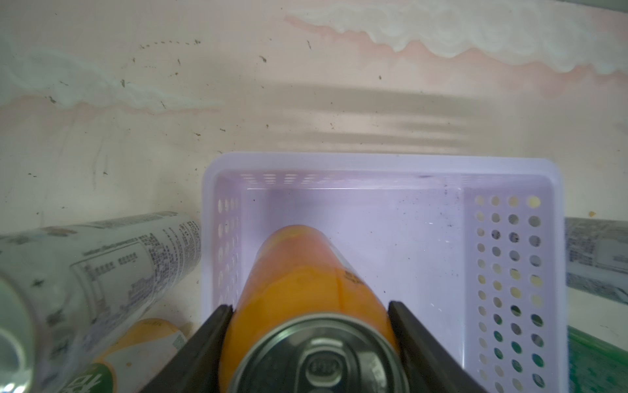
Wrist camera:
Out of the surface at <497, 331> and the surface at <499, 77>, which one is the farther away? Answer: the surface at <499, 77>
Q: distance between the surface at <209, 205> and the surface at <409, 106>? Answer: around 22 cm
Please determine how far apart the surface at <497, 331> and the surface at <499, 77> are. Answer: around 26 cm
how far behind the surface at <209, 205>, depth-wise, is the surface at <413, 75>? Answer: around 11 cm
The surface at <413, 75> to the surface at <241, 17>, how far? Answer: around 19 cm
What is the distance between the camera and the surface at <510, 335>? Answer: around 20 cm
